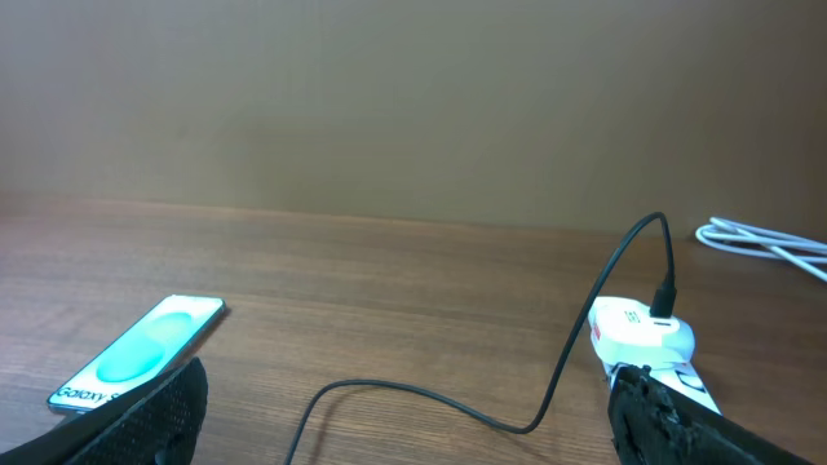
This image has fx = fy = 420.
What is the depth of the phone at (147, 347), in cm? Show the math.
Physical size ≈ 14.4 cm
Endpoints: (74, 411), (206, 297)
Size in pixels = √((206 − 74)² + (411 − 297)²) = 174 px
Depth = focal length × physical size ÷ size in pixels = 420 × 14.4 ÷ 174 = 34.8 cm
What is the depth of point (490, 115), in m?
0.569
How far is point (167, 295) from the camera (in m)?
0.456
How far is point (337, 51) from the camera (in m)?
0.561
